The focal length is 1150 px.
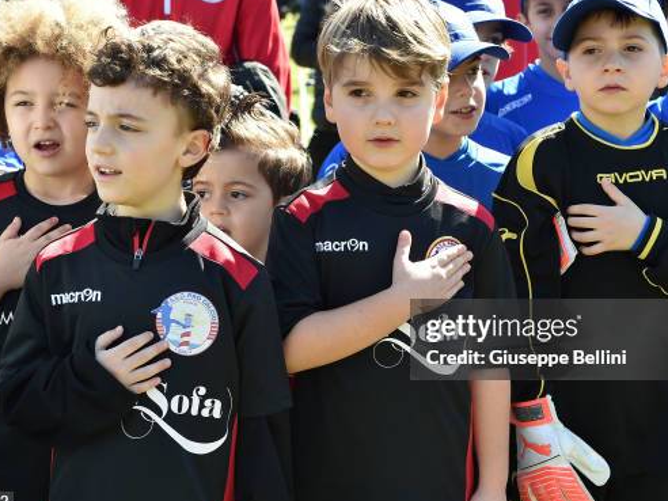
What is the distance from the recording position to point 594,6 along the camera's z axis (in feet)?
12.0

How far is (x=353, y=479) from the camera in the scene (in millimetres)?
3153

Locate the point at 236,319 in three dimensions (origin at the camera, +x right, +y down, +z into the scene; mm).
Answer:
(-256, 183, 3026)

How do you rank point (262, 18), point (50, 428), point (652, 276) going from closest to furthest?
point (50, 428)
point (652, 276)
point (262, 18)

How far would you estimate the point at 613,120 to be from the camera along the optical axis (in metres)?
3.69

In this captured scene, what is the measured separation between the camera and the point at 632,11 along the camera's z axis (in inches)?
143

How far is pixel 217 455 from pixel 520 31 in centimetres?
260

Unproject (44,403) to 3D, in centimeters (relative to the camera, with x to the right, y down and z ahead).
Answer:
(-73, 39, 290)

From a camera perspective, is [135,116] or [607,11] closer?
[135,116]

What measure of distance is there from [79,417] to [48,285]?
378 mm

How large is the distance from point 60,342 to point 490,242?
123 cm

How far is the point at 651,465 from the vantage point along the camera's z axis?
3.63m

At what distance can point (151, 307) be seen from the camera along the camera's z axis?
2.97 m

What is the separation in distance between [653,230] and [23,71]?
1.99m

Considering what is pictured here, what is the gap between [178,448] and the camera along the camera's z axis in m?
2.94

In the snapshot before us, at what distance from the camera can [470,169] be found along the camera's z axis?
4.16 m

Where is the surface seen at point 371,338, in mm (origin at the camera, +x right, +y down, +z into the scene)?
(101, 239, 3108)

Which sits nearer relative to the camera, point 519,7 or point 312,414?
point 312,414

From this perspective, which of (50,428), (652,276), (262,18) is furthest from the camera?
(262,18)

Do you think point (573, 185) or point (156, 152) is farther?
point (573, 185)

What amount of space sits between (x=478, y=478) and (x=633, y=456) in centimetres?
60

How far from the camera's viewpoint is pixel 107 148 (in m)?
3.01

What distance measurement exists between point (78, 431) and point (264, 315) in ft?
1.84
